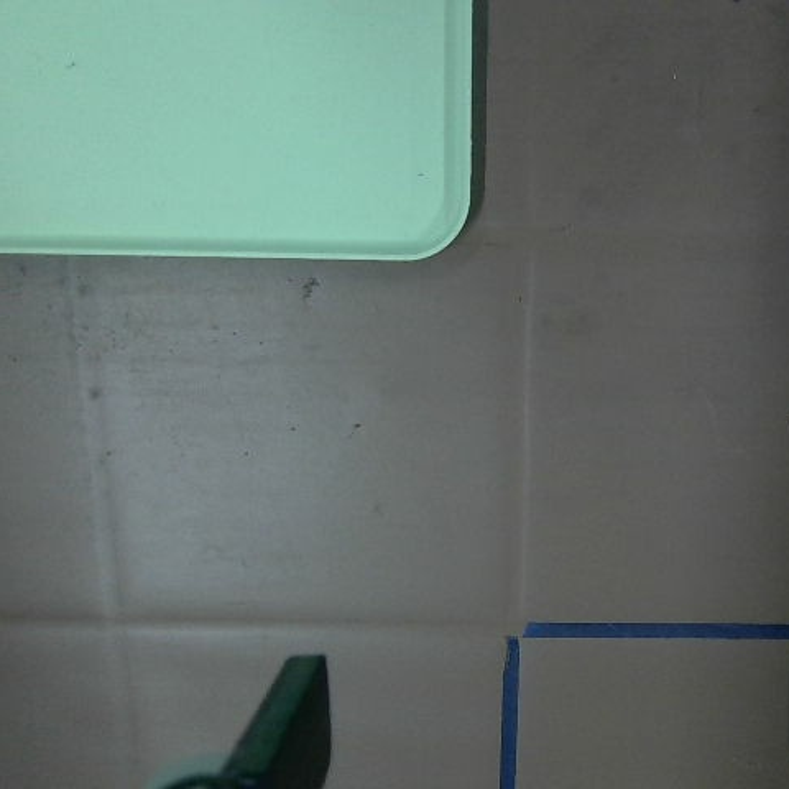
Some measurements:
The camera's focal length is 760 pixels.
**Question:** how far to the mint-green tray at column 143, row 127 from the fingertips
**Answer:** 365 mm

